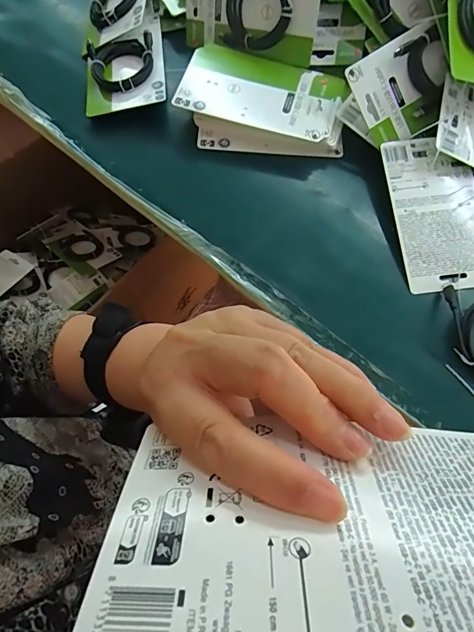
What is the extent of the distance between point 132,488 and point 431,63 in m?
0.533

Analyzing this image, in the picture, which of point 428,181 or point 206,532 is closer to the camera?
point 206,532

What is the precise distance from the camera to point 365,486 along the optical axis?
0.141 metres

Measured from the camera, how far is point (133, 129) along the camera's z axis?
0.490 m

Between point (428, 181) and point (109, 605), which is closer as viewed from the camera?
point (109, 605)

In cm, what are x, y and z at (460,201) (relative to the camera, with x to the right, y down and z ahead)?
(25.3, -13.0, 44.8)

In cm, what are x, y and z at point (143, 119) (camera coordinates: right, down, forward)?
(-11.6, -24.4, 49.2)

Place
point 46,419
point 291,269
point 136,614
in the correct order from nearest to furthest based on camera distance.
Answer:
point 136,614, point 46,419, point 291,269

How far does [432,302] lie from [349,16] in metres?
0.365

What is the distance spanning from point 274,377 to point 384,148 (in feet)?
1.358

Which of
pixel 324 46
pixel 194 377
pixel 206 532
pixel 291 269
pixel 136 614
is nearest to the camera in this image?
pixel 136 614

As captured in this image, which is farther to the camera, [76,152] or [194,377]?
[76,152]

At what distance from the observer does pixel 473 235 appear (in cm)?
44.2

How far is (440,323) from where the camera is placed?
416 mm

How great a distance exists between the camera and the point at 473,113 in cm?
45.0

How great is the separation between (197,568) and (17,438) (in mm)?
198

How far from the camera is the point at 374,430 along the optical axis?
0.152m

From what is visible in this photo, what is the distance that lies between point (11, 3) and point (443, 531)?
0.759 meters

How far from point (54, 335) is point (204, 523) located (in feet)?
0.699

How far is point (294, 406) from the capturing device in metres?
0.143

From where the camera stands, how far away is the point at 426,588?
0.362 feet

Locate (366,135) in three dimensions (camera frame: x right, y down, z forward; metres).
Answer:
(0.154, -0.216, 0.471)

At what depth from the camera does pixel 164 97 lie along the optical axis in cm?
49.4
